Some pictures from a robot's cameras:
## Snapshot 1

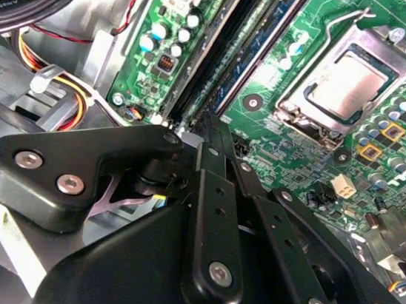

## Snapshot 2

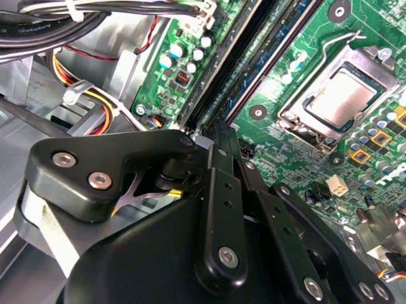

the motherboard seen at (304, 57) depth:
155 mm
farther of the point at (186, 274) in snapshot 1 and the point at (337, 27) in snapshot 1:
The point at (337, 27) in snapshot 1
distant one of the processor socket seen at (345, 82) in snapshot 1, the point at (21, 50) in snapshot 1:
The processor socket seen at (345, 82) in snapshot 1
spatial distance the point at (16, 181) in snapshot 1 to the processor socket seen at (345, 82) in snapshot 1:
168 mm
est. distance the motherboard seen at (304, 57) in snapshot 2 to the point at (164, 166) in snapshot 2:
112 mm
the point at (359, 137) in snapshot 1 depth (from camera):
191 mm
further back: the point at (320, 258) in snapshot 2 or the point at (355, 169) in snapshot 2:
The point at (355, 169) in snapshot 2
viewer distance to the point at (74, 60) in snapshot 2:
184 mm
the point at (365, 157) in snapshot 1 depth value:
202 mm
